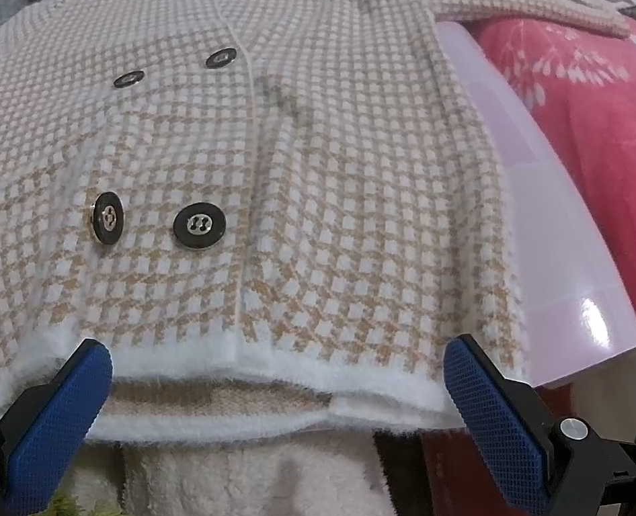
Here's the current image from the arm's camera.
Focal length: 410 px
camera-to-spot at pixel (x=185, y=352) distance:
18 centimetres.
foreground pick, the spot at pixel (x=581, y=205) vs the spot at pixel (x=280, y=286):
The spot at pixel (x=280, y=286).
line length the spot at pixel (x=185, y=352) to the spot at pixel (x=376, y=31):
33 centimetres.
the spot at pixel (x=376, y=31) or the spot at pixel (x=422, y=322) in front:
The spot at pixel (x=422, y=322).
